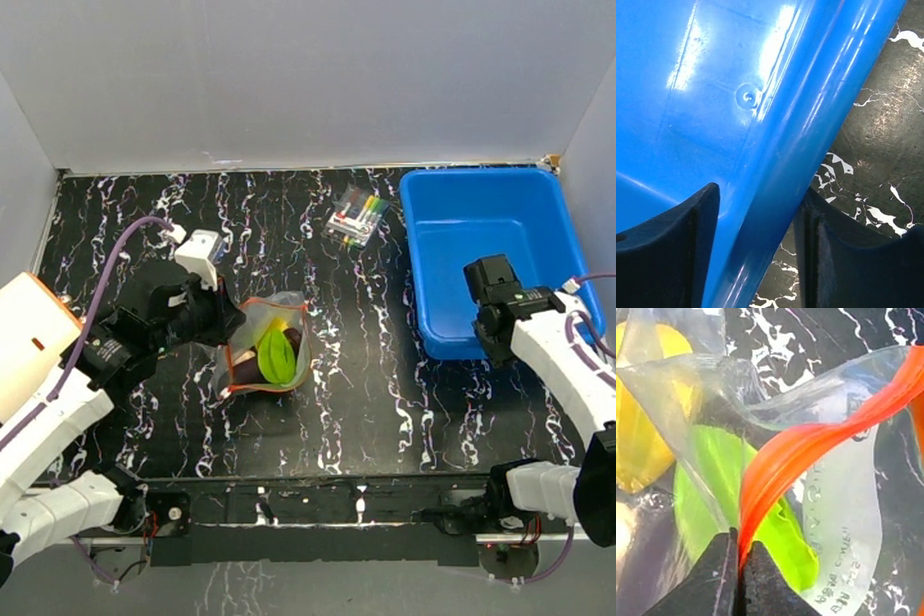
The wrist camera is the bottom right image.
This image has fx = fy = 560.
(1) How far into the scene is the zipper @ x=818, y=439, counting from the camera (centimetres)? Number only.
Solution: 14.0
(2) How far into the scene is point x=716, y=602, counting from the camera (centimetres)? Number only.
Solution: 9.5
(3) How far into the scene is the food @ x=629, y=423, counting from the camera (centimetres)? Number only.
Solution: 31.2
